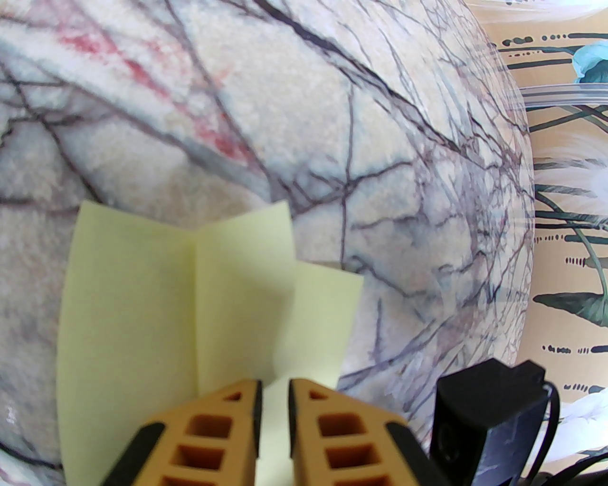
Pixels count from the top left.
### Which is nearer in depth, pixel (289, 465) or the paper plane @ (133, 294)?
paper plane @ (133, 294)

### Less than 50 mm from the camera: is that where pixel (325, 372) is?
No.

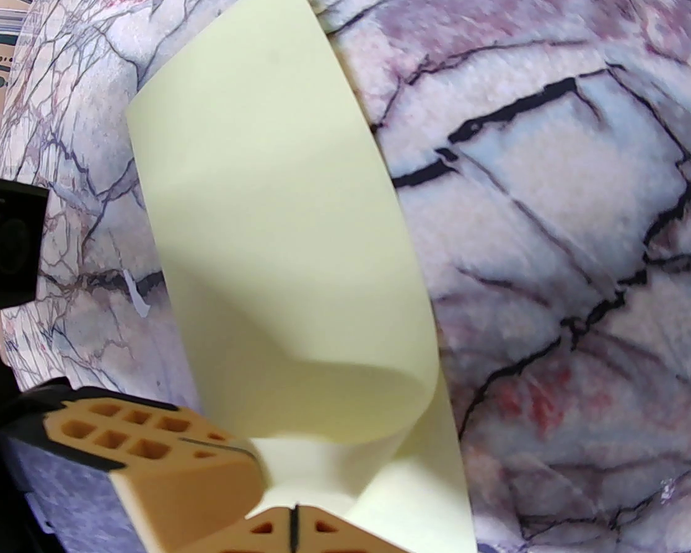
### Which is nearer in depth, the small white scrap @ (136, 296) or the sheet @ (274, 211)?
sheet

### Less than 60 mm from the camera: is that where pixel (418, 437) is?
No.

